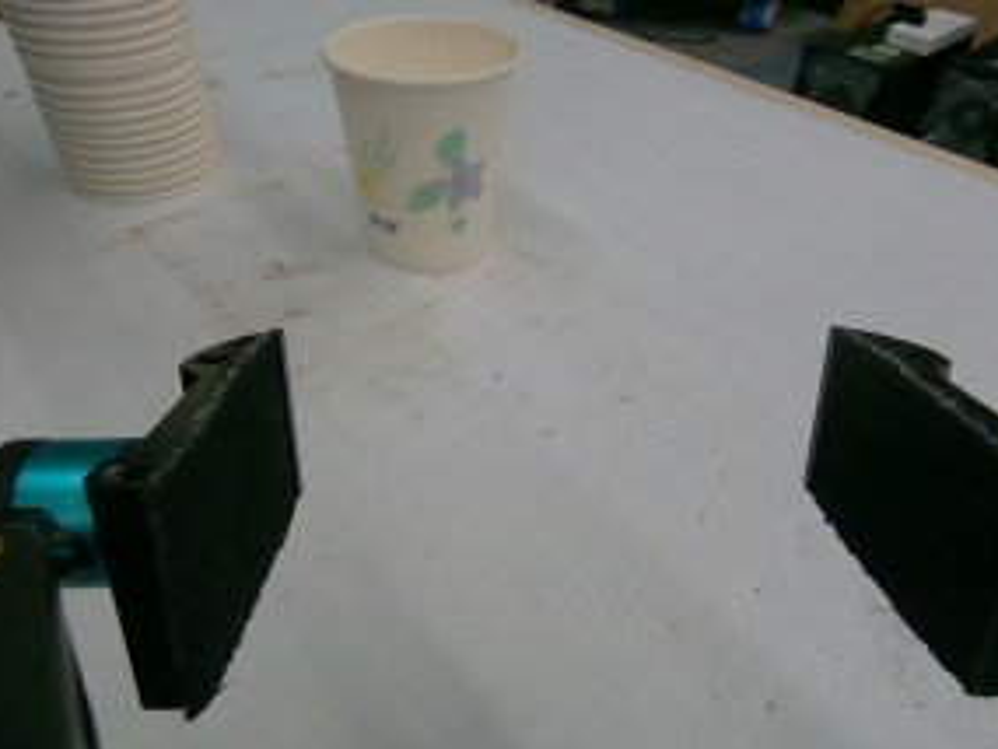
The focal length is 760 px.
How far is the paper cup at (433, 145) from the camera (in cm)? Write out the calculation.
Physical size ≈ 5.7 cm
Edge pixels: (348, 145), (502, 145)
Apparent size = 502 − 348 = 154 px
Distance = focal length × physical size / apparent size = 760 × 5.7 / 154 = 28.1 cm
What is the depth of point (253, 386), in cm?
10.2
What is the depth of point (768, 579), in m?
0.205
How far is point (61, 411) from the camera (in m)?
0.245
